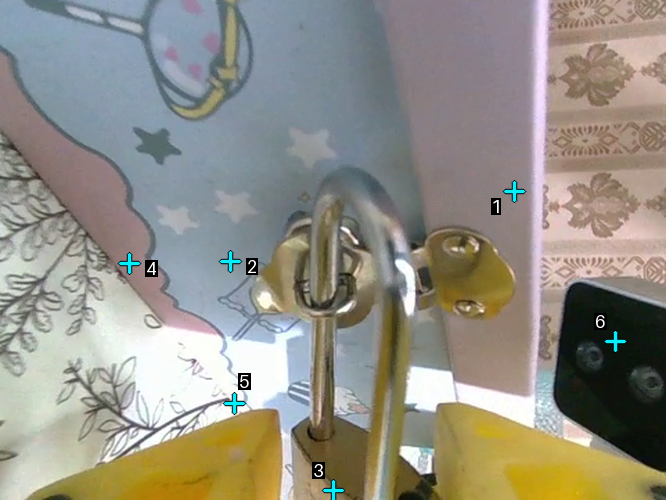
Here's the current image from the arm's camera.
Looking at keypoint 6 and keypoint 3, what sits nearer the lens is keypoint 3.
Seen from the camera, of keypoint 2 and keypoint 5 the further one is keypoint 5.
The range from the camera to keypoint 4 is 10 centimetres.
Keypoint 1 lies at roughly 7 centimetres from the camera.
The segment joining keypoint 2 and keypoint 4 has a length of 2 centimetres.
